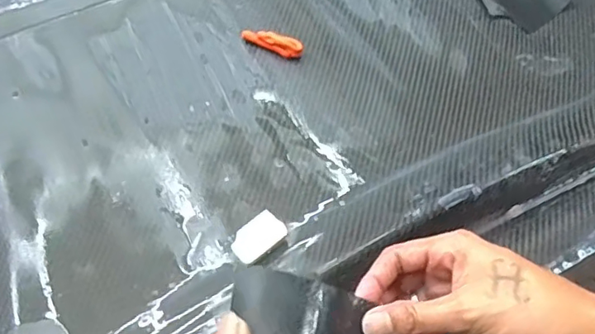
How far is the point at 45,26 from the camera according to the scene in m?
0.586

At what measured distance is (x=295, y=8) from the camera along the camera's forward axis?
61.5 centimetres

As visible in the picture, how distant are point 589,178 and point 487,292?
0.312 metres

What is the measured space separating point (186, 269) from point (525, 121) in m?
0.379

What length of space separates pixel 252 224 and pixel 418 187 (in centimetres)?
16.2

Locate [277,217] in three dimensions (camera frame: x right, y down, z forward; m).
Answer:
(-0.018, 0.046, 0.495)

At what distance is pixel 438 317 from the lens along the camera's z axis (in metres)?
0.321

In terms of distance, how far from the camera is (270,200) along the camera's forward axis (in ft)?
1.660

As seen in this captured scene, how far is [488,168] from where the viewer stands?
53.0 centimetres

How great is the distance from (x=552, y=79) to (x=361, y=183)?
26.4cm

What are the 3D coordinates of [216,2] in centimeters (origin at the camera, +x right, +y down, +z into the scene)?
(-9.1, -18.4, 61.0)

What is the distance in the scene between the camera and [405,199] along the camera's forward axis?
1.675ft

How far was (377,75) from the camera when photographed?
0.587m

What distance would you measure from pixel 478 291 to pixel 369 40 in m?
0.360

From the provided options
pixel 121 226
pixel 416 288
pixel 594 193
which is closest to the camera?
pixel 416 288

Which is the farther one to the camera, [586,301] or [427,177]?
[427,177]

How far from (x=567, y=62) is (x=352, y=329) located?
0.458m

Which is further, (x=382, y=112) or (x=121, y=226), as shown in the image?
(x=382, y=112)

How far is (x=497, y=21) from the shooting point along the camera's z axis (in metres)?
0.641

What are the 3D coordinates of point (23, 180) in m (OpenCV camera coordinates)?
(-0.252, 0.013, 0.503)

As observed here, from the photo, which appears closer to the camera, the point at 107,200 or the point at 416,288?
the point at 416,288

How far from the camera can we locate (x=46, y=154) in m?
0.515

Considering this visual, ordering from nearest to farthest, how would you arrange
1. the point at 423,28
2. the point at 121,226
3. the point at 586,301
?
the point at 586,301 → the point at 121,226 → the point at 423,28
